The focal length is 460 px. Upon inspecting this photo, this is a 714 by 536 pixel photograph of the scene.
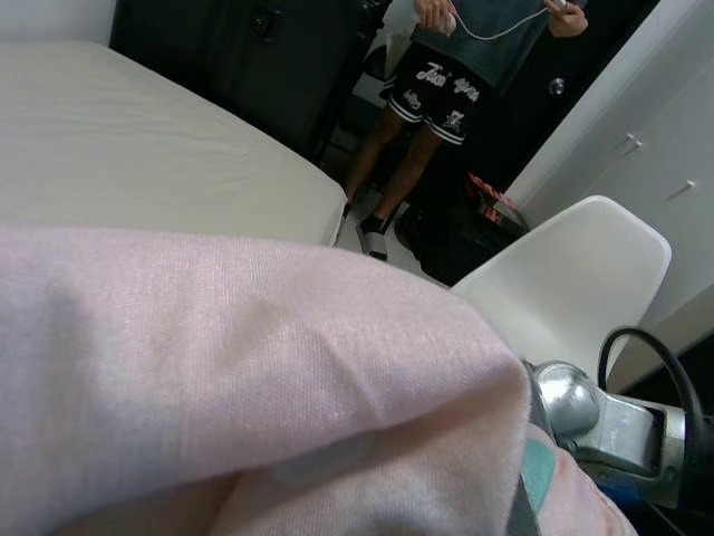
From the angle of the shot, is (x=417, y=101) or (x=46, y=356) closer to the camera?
(x=46, y=356)

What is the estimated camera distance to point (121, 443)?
0.076 metres

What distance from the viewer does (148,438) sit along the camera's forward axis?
76 millimetres

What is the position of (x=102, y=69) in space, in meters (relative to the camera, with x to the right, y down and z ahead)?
(-0.603, -0.460, 1.047)

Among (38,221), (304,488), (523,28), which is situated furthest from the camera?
(523,28)

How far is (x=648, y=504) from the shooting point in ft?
0.997

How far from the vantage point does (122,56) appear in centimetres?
115.8

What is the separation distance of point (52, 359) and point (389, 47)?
1.604 meters

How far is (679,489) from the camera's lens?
0.910ft

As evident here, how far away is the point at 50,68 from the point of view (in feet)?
3.073

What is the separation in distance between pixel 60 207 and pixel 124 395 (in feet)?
2.307

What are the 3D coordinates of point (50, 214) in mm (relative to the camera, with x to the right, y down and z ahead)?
(-435, -73, 629)

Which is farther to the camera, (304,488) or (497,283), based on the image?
(497,283)

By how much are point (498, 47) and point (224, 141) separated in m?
0.867

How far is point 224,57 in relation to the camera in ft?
4.000

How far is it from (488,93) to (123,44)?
1.078 metres

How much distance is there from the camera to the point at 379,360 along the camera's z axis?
6.7 cm

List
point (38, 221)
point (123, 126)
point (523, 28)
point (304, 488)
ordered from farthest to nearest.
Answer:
point (523, 28) → point (123, 126) → point (38, 221) → point (304, 488)

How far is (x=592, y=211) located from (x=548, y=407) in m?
1.065

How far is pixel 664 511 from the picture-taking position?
1.002ft

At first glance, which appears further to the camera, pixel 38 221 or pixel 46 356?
pixel 38 221

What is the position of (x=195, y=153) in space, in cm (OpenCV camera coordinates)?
(-35.4, -24.4, 97.0)

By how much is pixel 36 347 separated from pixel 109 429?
22 millimetres
